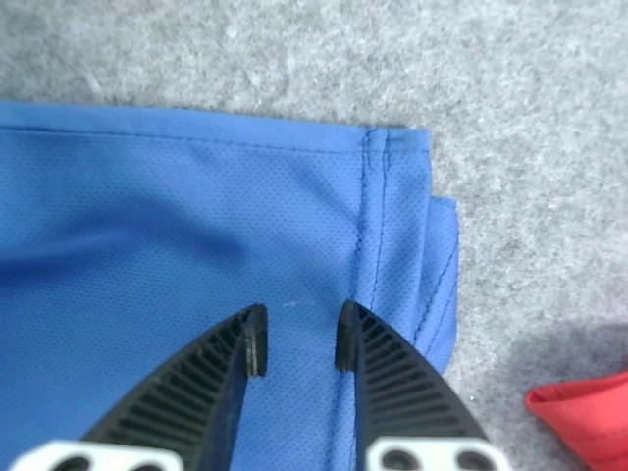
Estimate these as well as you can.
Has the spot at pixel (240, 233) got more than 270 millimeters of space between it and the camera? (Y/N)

N.

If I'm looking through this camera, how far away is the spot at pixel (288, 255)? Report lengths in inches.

5.3 inches.

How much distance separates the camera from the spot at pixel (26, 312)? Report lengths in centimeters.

13.0 centimeters.

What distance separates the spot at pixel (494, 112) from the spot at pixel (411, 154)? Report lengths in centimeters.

3.1 centimeters.

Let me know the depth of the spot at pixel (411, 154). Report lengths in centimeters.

13.3 centimeters.

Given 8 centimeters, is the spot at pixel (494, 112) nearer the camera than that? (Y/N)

N.

